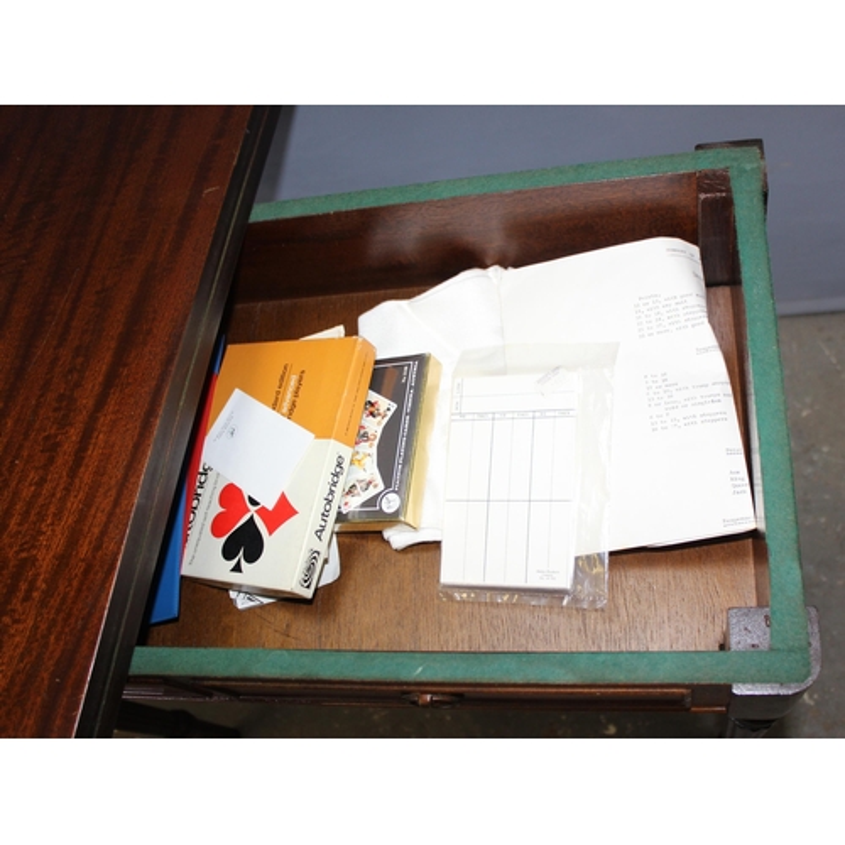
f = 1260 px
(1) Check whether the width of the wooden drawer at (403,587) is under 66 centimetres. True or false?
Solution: True
